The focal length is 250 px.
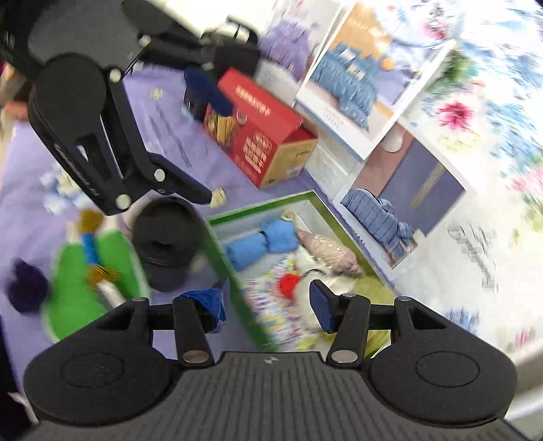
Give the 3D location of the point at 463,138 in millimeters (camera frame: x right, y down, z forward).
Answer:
(288, -125, 285)

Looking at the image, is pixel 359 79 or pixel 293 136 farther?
pixel 293 136

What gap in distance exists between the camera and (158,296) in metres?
0.308

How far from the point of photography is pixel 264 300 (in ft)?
0.834

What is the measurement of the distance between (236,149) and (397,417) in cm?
51.1

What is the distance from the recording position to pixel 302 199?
0.449 meters

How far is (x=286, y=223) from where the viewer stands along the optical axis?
1.353 feet

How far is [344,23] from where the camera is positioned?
1.170 ft

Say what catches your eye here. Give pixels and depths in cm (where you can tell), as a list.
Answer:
- black cap [166, 241]: 23.2 cm
- pink lace pouch [326, 249]
- blue rolled cloth [261, 239]: 38.6 cm
- red ball [288, 284]: 34.9 cm
- red carton [261, 129]: 43.8 cm
- dark purple ball [27, 290]

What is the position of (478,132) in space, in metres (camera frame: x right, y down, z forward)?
(0.305, -0.132, 0.264)

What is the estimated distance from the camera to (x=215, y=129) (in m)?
0.528

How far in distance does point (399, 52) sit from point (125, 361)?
47.7 centimetres

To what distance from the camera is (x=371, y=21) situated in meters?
0.318

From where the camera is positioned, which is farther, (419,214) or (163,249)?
(419,214)

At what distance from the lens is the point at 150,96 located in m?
0.570

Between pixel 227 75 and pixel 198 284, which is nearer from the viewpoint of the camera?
pixel 198 284

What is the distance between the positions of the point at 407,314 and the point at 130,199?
0.134 meters

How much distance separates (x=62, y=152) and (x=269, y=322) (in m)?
0.237
